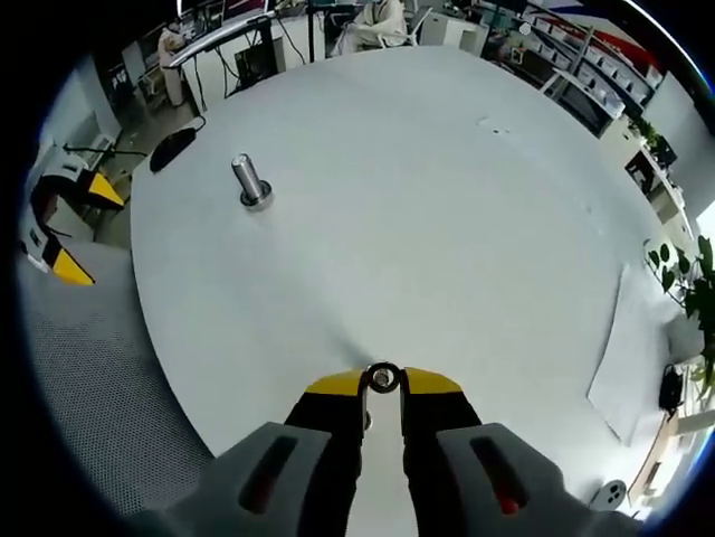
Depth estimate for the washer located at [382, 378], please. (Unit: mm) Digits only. 121
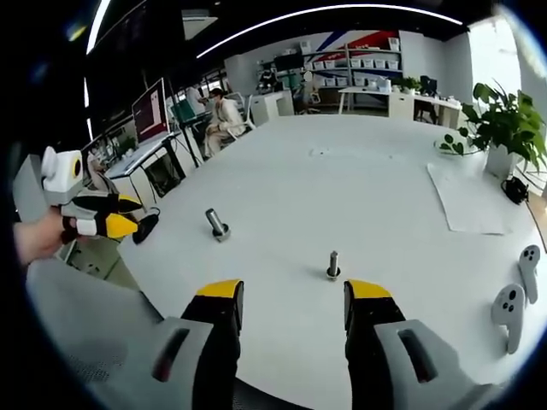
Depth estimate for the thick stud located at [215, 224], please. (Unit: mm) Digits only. 317
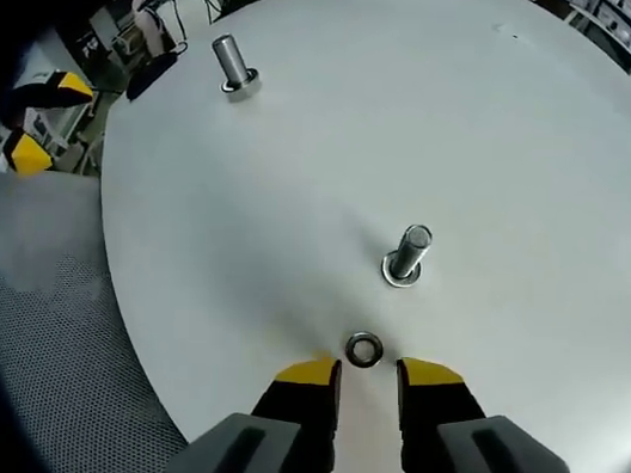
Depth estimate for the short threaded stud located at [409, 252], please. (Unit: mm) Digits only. 83
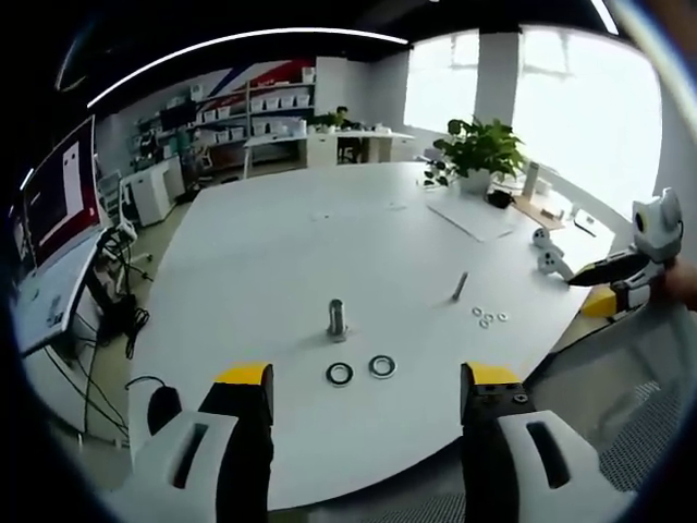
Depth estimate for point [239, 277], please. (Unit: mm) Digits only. 414
